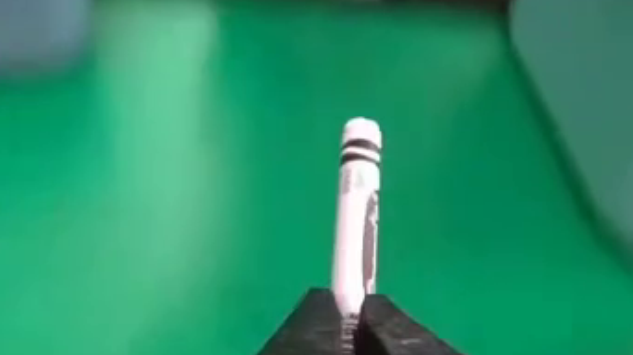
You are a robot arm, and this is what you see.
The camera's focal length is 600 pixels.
Is the point at column 550, row 294 or is the point at column 372, row 28 the farther one from the camera?
[A] the point at column 372, row 28
[B] the point at column 550, row 294
A
Is the point at column 439, row 280 or is the point at column 471, row 54 the farther one from the camera?
[A] the point at column 439, row 280
[B] the point at column 471, row 54
B
Between the point at column 608, row 104 and the point at column 550, row 294, how far is it?
[A] 6.0 in
[B] 3.9 in
B
what is distance of the point at column 620, row 130 to the camera
[A] 11.3 in
[B] 21.7 in
A
